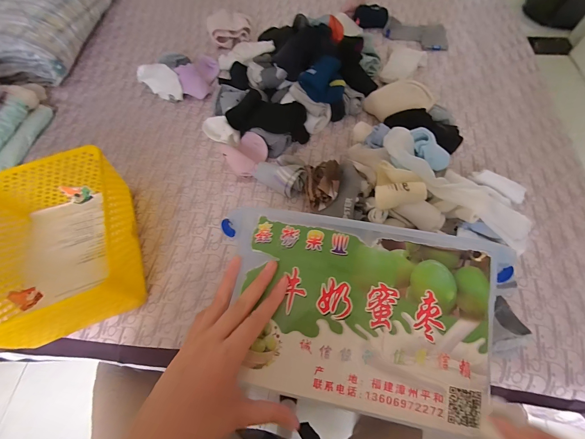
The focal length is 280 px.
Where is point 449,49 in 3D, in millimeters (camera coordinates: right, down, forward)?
(400, -434, 709)

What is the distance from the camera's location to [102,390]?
48.7cm

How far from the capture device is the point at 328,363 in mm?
265

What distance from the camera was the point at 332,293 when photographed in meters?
0.277

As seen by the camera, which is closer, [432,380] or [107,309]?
[432,380]

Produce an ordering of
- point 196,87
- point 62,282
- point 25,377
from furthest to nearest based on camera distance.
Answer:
point 25,377, point 196,87, point 62,282

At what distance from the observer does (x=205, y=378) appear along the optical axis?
0.763 feet

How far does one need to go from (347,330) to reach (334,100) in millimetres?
476

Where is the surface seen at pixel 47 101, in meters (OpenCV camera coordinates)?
(-0.583, -0.280, 0.661)

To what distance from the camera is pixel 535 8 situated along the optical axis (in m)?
1.483

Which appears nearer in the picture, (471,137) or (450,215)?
(450,215)

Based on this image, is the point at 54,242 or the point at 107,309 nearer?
the point at 107,309

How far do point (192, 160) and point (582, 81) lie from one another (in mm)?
1656

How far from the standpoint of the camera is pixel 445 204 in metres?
0.468

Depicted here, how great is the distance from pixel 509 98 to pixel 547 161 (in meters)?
0.176

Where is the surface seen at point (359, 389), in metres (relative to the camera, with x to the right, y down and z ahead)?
(0.062, 0.158, 0.257)

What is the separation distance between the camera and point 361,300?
10.73 inches

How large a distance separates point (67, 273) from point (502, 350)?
2.289 feet

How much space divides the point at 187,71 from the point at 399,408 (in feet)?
2.392

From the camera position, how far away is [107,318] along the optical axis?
17.81 inches

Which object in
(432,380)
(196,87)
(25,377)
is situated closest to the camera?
(432,380)

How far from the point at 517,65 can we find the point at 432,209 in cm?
50.7

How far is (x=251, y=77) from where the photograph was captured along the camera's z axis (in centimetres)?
66.8
